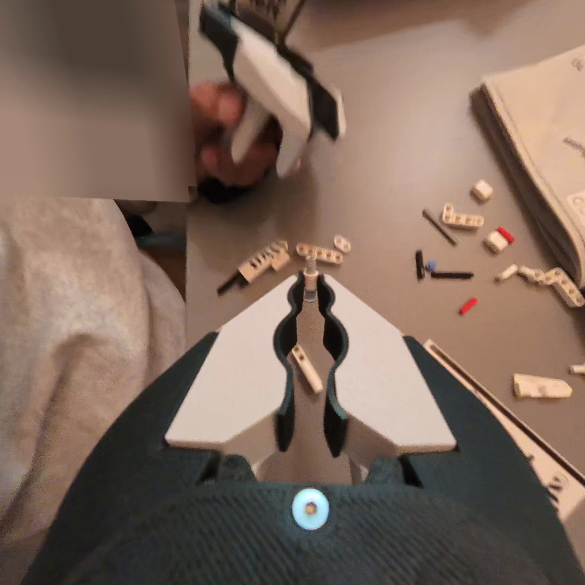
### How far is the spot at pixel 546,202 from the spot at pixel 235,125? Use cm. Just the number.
23.0

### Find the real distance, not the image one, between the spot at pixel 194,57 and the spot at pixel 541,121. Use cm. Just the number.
33.3

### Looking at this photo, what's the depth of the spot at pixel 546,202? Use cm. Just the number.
21.5

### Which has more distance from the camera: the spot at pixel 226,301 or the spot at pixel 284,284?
spot at pixel 226,301

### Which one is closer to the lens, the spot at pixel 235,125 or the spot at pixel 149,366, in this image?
spot at pixel 235,125

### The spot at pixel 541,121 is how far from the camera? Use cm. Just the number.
23.0

